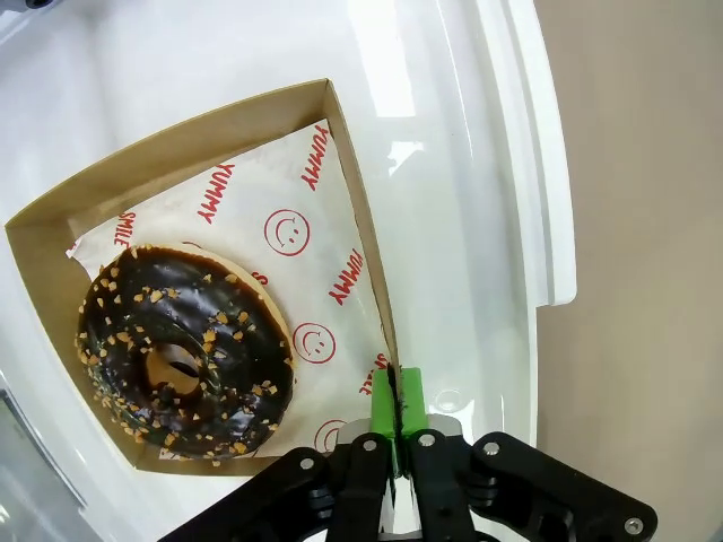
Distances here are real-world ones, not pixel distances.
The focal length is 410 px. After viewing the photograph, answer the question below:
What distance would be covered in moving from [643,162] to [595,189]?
0.094ft

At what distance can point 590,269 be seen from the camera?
0.521 feet

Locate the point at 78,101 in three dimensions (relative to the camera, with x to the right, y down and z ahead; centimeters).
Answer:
(-11.8, -7.3, 13.2)

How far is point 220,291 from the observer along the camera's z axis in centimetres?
13.4

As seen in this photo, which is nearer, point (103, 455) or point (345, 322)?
point (345, 322)

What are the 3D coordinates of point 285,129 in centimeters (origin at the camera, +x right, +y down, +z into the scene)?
(-2.7, -5.2, 13.8)

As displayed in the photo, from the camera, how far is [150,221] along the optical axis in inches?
5.83

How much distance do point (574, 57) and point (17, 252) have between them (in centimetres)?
23.9

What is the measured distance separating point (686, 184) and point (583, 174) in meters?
0.061

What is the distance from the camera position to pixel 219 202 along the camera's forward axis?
145 mm

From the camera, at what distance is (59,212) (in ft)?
0.456

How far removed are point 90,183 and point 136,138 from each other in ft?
0.082

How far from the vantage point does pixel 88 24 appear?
0.384ft

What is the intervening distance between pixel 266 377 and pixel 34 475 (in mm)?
214

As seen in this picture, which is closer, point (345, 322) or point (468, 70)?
point (468, 70)

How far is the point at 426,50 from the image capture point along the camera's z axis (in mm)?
124

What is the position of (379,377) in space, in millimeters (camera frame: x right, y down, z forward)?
(7, 36, 141)

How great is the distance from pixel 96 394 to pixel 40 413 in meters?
0.103

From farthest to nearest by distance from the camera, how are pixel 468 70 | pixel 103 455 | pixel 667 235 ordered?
pixel 103 455 → pixel 667 235 → pixel 468 70

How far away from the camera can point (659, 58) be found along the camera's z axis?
0.126m

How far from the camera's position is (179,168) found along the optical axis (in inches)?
5.66

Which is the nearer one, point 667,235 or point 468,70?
point 468,70

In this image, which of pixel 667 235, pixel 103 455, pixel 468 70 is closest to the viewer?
pixel 468 70
